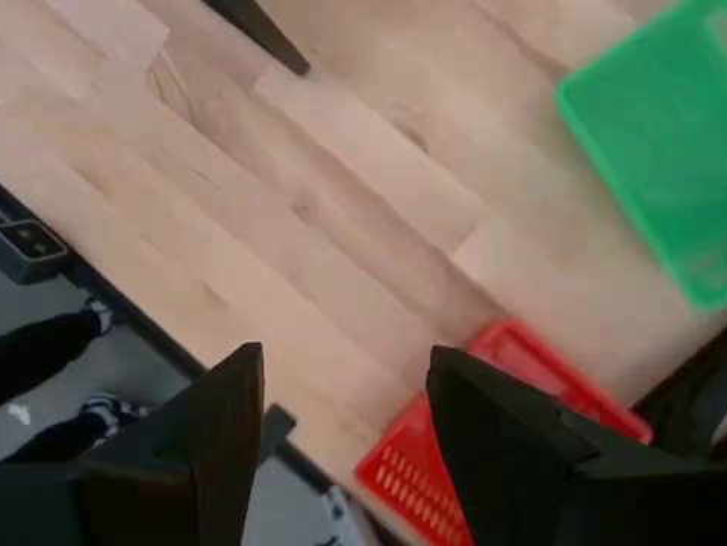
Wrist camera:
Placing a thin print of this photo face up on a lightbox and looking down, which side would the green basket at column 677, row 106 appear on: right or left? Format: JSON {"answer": "right"}
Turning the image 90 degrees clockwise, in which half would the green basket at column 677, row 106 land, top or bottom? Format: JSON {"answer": "bottom"}
